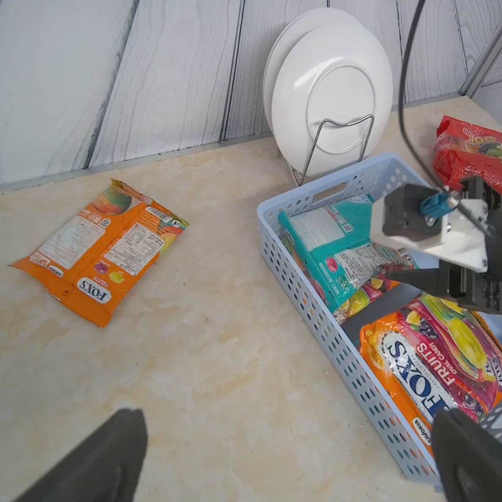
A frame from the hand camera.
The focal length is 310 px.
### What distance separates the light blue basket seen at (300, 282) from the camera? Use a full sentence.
From the lens, the light blue basket seen at (300, 282) is about 35 cm away.

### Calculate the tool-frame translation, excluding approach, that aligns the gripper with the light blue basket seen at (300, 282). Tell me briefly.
It's 2 cm right and 11 cm down.

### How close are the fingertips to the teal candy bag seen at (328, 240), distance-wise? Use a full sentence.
From the fingertips, the distance to the teal candy bag seen at (328, 240) comes to 30 cm.

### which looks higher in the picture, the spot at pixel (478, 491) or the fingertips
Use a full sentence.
In the picture, the fingertips appear higher than the spot at pixel (478, 491).

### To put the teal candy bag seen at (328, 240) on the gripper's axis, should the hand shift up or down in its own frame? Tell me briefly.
The gripper should go down.

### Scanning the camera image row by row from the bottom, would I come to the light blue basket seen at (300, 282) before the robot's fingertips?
No.

